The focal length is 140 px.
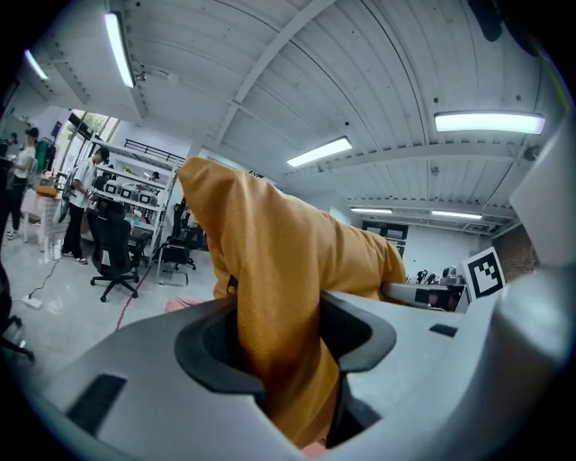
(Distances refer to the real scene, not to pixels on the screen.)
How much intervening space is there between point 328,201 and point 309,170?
129.0 centimetres

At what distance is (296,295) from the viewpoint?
86 mm

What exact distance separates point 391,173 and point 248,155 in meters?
3.244

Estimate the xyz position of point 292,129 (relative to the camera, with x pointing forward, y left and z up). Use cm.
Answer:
(194.3, -10.7, 163.2)

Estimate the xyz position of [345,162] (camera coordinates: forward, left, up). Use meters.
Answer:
(2.289, -1.101, 1.237)

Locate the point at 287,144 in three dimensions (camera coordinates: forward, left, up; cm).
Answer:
(240.2, -2.2, 163.6)

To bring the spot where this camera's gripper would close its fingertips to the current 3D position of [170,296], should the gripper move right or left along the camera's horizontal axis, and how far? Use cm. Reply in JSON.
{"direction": "left", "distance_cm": 155.1}

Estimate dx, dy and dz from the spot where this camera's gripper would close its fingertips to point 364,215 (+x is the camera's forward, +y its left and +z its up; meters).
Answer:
(4.898, -3.106, 0.563)

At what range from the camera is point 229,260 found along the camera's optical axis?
0.086 metres

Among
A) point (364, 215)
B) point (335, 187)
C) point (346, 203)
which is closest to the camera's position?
point (335, 187)

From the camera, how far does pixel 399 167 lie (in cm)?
196.1

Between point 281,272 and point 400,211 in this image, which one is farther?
point 400,211

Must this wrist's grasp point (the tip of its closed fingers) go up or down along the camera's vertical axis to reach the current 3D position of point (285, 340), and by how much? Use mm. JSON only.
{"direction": "down", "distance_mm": 27}

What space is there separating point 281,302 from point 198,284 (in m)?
2.568

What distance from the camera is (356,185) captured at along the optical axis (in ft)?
10.589

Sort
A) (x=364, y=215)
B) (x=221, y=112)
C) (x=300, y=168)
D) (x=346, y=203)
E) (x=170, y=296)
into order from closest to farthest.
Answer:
1. (x=170, y=296)
2. (x=221, y=112)
3. (x=300, y=168)
4. (x=346, y=203)
5. (x=364, y=215)

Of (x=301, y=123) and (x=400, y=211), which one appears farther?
(x=400, y=211)

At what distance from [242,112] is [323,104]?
1267 mm

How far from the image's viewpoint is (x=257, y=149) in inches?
109.25

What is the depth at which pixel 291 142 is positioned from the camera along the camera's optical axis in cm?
230.9

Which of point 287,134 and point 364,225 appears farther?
point 364,225

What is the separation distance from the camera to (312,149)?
69.18 inches

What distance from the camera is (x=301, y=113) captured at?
1587 millimetres

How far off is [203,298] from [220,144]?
3141 millimetres

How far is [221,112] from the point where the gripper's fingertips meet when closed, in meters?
2.812

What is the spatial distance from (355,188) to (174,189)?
14.286 ft

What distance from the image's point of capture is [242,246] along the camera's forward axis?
0.267 feet
